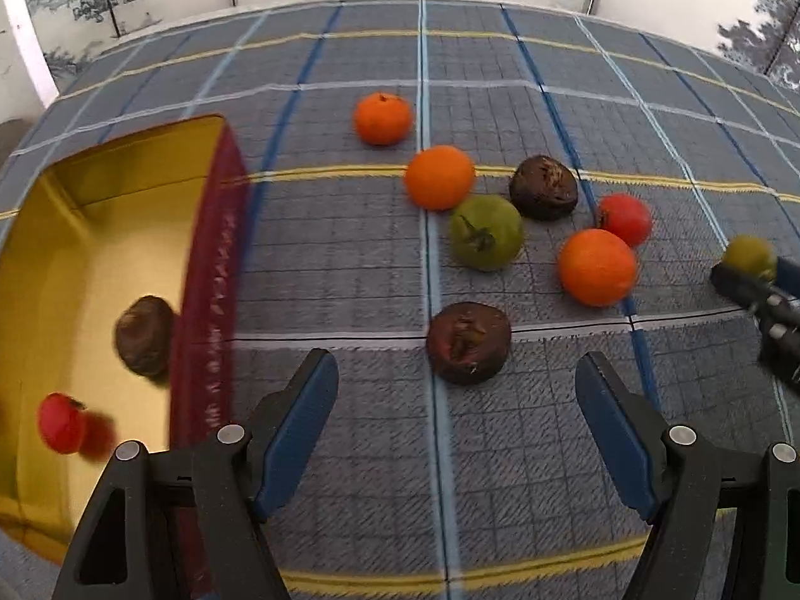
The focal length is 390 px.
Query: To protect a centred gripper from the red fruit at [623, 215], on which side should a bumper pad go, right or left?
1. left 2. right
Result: 2
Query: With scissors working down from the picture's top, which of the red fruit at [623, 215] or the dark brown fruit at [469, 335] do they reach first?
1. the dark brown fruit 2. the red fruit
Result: 2
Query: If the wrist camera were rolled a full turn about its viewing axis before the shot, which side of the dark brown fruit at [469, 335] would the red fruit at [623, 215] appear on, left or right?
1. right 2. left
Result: 1
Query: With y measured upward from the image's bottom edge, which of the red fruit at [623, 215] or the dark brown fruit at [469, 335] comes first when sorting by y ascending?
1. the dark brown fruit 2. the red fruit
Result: 1
